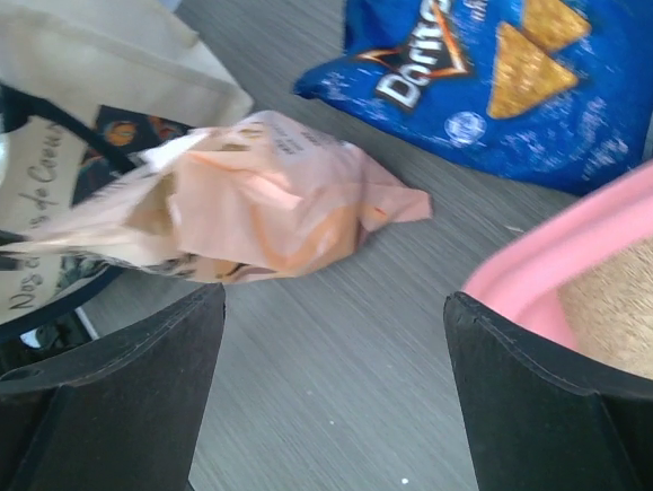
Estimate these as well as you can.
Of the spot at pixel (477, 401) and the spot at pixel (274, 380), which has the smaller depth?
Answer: The spot at pixel (477, 401)
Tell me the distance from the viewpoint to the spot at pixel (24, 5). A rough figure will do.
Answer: About 31 cm
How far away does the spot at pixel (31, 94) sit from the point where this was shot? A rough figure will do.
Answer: About 33 cm
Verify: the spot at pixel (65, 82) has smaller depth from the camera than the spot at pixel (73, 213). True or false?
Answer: False
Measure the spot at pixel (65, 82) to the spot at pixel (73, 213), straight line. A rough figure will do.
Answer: About 19 cm
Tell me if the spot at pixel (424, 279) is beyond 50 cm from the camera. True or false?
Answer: False
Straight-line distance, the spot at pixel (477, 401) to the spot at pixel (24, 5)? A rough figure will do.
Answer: About 38 cm
